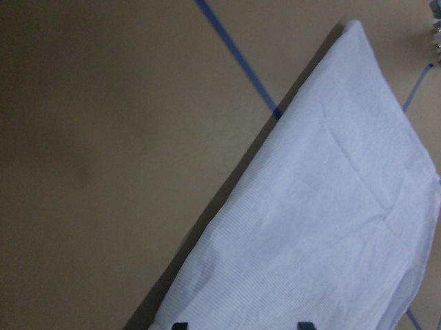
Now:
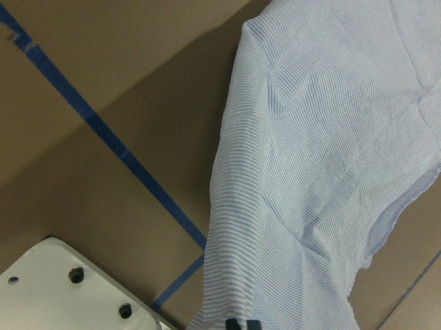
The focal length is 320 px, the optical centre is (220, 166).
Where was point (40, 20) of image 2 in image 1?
out of view
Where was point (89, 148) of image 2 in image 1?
out of view
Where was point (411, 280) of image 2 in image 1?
out of view
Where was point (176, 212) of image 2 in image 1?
out of view
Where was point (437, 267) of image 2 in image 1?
out of view
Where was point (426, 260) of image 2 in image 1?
out of view
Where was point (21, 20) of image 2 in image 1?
out of view
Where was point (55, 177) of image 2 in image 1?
out of view
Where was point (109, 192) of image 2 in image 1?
out of view
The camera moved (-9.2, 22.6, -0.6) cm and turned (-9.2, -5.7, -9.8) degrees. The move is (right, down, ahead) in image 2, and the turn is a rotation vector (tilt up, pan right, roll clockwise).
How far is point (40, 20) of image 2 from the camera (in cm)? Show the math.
In image 1: out of view, so can't triangulate
Depth ≈ 21.3 cm
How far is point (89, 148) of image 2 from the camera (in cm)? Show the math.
In image 1: out of view, so can't triangulate
Depth ≈ 24.7 cm
